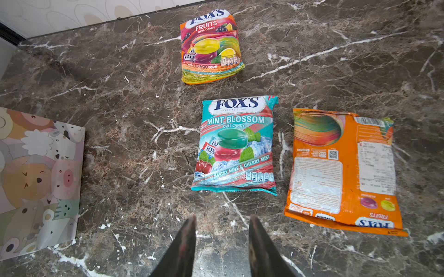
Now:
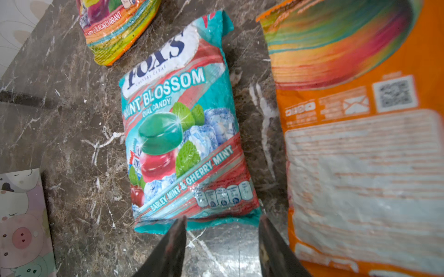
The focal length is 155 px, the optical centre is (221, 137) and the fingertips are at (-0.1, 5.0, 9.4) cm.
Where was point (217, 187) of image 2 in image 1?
[259, 171]
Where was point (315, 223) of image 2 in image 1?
[300, 193]
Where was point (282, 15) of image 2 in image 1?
[303, 113]
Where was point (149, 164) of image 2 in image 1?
[222, 151]
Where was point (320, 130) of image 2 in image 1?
[309, 159]
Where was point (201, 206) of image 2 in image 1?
[247, 179]
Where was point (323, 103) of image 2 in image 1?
[312, 150]
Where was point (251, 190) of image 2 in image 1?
[273, 177]
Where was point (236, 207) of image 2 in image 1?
[265, 183]
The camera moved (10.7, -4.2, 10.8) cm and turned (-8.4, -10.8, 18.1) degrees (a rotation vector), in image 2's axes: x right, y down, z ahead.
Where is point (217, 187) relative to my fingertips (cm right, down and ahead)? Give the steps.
Match in image 1: (259, 171)
Lens distortion: small
Corrected for the turn = (259, 171) rotated by (8.4, 10.8, -18.1) degrees = (296, 131)
Disparity in x = 296 - 217 = 79 px
Pixels from centre = 296 - 221 = 75 px
Depth = (focal length × move right - pixels from centre × move ahead) / disparity = (155 × 10.7 - 75 × 10.8) / 79 = (1658.5 - 810) / 79 = 848.5 / 79 = 10.7 cm
Right of the camera ≈ -0.3 cm
Down from the camera ≈ 3.3 cm
Offset = (right, down, depth) - fingertips = (-0.3, 3.3, 10.7) - (-0.1, 5.0, 9.4) = (-0.2, -1.7, 1.3) cm
Between the fingers? no
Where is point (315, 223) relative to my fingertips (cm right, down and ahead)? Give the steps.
Match in image 1: (300, 193)
Lens distortion: small
Corrected for the turn = (300, 193) rotated by (8.4, 10.8, -18.1) degrees = (350, 140)
Disparity in y = 140 - 223 = -83 px
Pixels from centre = 140 - 137 = 3 px
Depth = (focal length × move down - pixels from centre × move ahead) / disparity = (155 × (-4.2) - 3 × 10.8) / (-83) = (-651 - 32.4) / (-83) = -683.4 / (-83) = 8.2 cm
Right of the camera ≈ 4.9 cm
Down from the camera ≈ 4.3 cm
Offset = (right, down, depth) - fingertips = (4.9, 4.3, 8.2) - (-0.1, 5.0, 9.4) = (5.0, -0.7, -1.2) cm
Between the fingers? no
